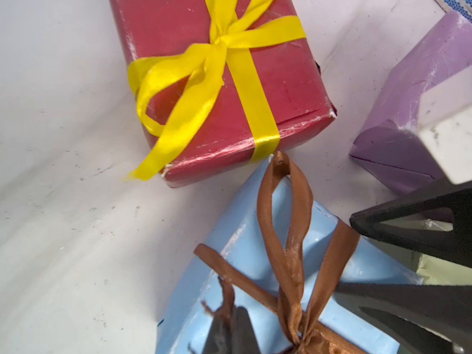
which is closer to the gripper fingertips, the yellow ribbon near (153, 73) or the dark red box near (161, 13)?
yellow ribbon

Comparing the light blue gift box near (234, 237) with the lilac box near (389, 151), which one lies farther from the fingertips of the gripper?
lilac box

